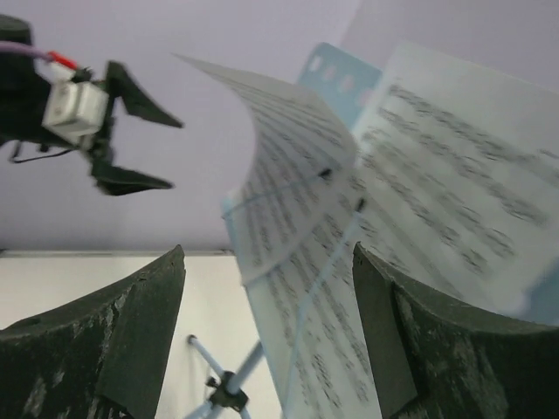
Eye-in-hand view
**How far is pixel x=108, y=361 from me, looking through this camera, in inches? Roughly is fine.**
3 inches or so.

**Please report the distance between the lens and pixel x=290, y=13. Report lengths in inches. Roughly is fine.**
Around 31 inches.

**Tell me whether pixel x=420, y=244 is closer to the camera than pixel x=135, y=145.**
yes

